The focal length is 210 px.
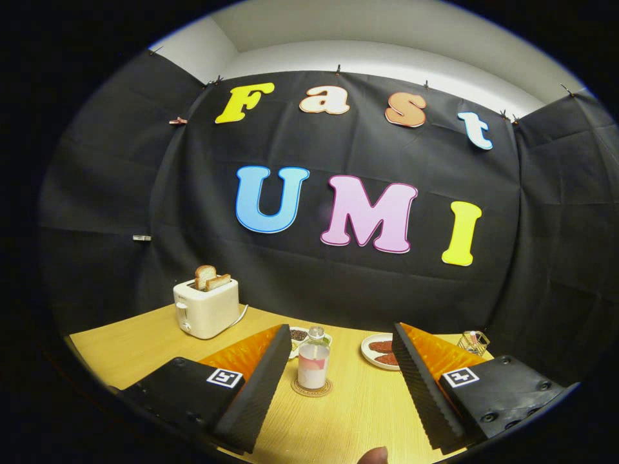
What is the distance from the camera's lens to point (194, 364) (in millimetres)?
71

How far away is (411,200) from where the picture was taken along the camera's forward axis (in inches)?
28.96

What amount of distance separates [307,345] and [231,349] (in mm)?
267

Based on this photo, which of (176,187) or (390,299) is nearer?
(390,299)

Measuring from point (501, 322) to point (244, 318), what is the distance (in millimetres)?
1103

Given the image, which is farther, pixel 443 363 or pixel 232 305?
pixel 232 305

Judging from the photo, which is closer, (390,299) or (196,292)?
(196,292)

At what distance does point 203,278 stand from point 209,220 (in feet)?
1.394

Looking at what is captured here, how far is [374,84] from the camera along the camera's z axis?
31.20 inches

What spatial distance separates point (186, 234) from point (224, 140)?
22.07 inches

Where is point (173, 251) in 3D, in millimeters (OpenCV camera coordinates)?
(-733, 103, 954)

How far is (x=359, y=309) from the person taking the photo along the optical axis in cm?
76.0

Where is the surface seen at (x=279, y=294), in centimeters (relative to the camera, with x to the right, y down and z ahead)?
(-13.0, 28.8, 82.7)

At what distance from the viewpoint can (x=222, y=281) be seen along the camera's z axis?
1.954ft

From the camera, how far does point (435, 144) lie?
728 mm

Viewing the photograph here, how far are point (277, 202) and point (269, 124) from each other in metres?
0.455

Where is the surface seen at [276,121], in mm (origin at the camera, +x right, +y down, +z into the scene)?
(-177, -593, 863)

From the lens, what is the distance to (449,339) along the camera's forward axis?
0.538 m

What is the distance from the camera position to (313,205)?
0.808 m

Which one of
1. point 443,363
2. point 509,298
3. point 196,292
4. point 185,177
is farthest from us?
point 185,177

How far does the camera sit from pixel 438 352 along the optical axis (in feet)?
0.265

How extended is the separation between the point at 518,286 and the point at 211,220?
143.5 cm

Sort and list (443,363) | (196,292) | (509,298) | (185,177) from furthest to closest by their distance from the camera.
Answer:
(185,177)
(509,298)
(196,292)
(443,363)
